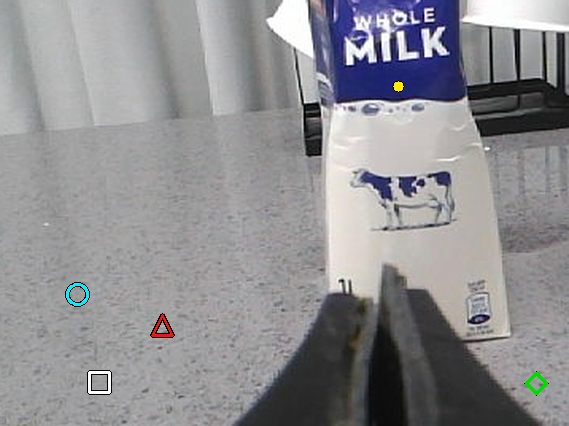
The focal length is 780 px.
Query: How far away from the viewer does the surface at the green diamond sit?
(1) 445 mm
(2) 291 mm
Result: (2)
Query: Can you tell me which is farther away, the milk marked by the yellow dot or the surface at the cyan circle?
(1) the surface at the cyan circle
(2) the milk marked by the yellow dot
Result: (1)
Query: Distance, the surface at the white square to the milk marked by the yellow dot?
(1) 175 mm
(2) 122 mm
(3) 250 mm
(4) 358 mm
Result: (1)
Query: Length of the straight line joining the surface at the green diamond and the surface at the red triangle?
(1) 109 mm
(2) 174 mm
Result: (2)
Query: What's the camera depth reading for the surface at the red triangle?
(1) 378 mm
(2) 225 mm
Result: (1)
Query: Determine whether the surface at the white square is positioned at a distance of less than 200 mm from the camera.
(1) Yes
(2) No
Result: (2)
